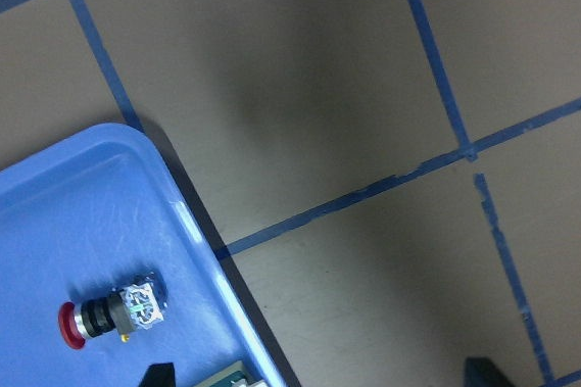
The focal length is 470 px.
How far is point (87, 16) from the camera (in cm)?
35.6
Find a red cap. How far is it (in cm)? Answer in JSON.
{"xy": [70, 334], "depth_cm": 36.6}
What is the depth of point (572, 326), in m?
0.428
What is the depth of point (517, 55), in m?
0.380
